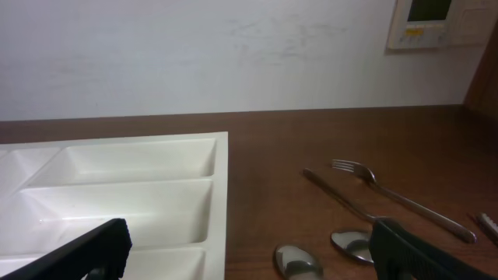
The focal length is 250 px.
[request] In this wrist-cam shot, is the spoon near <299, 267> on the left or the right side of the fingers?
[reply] Right.
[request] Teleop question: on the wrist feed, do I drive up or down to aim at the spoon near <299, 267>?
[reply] Down.
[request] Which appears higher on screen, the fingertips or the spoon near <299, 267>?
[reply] The fingertips.
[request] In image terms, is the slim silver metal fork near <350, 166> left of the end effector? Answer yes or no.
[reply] No.
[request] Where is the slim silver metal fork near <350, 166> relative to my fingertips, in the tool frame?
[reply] Right 167 mm, down 140 mm and forward 284 mm.
